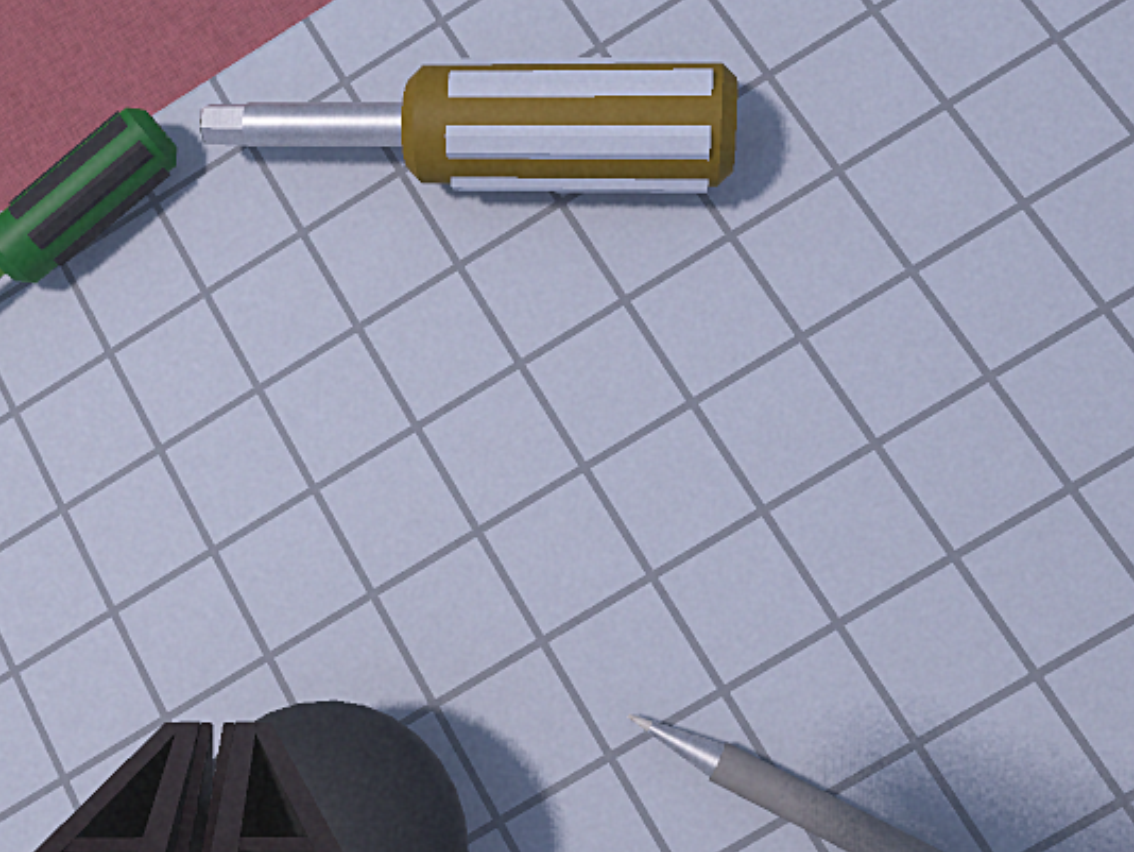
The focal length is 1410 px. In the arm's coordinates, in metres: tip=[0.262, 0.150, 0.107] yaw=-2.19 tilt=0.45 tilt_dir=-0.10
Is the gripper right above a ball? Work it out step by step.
Ball: pixel (372, 780)
Going straight down, the gripper lands at: (458, 715)
Offset right in the picture ≈ -0.009 m
Offset up in the picture ≈ -0.009 m
Picture right, in the arm's axes = (cos(yaw), sin(yaw)) = (cos(-2.19), sin(-2.19)) = (-0.580, -0.814)
Picture up, in the arm's axes = (-sin(yaw), cos(yaw)) = (0.814, -0.580)
Move = offset right × picture right + offset up × picture up = -0.009 × (-0.580, -0.814) + (-0.009) × (0.814, -0.580) = (-0.002, 0.013) m
Goal = tip + move = (0.262, 0.150) + (-0.002, 0.013) = (0.260, 0.163) m
Length of the move = √((-0.002)² + 0.013²) = 0.013 m
Lined up (within 0.02 m)? 0.013 < 0.02, so yes
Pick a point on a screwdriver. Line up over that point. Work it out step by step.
Screwdriver: pixel (527, 124)
Going straight down, the gripper lands at: (458, 715)
Offset right in the picture ≈ 0.019 m
Offset up in the picture ≈ 0.117 m
Picture right, in the arm's axes = (cos(yaw), sin(yaw)) = (cos(-2.19), sin(-2.19)) = (-0.580, -0.814)
Picture up, in the arm's axes = (-sin(yaw), cos(yaw)) = (0.814, -0.580)
Move = offset right × picture right + offset up × picture up = 0.019 × (-0.580, -0.814) + 0.117 × (0.814, -0.580) = (0.084, -0.083) m
Goal = tip + move = (0.262, 0.150) + (0.084, -0.083) = (0.346, 0.067) m
Length of the move = √(0.084² + (-0.083)²) = 0.118 m
Lined up before the move (within 0.02 m)? 0.118 ≥ 0.02, so no
